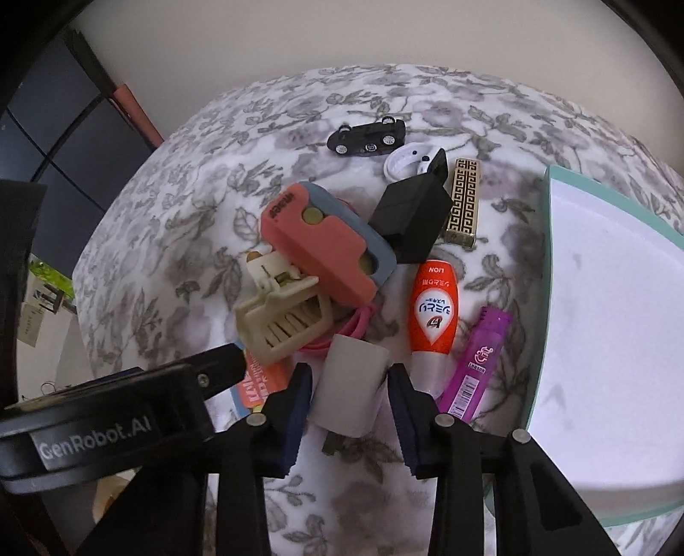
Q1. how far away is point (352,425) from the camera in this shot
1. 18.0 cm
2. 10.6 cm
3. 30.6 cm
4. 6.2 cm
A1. 2

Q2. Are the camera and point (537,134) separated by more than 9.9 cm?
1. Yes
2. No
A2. 1

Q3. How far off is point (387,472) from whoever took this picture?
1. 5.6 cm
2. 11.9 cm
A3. 2

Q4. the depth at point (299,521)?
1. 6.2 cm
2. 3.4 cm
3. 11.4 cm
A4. 3

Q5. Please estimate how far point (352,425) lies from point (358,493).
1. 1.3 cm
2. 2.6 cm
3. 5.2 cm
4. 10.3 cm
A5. 3

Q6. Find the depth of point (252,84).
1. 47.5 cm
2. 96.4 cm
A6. 1

